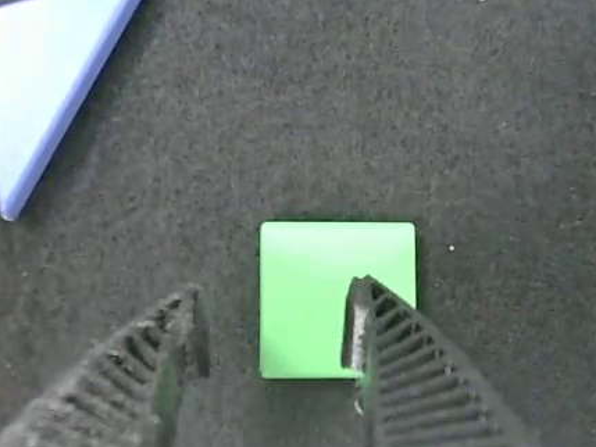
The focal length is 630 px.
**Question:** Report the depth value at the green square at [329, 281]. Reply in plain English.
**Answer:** Around 5.7 inches.

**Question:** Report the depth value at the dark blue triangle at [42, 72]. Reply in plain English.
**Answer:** Around 5.6 inches.

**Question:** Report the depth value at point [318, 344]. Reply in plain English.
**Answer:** Around 5.6 inches.

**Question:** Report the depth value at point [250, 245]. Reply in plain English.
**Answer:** Around 6.0 inches.

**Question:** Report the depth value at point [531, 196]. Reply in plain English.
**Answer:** Around 6.2 inches.

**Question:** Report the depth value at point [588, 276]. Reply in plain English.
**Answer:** Around 6.2 inches.

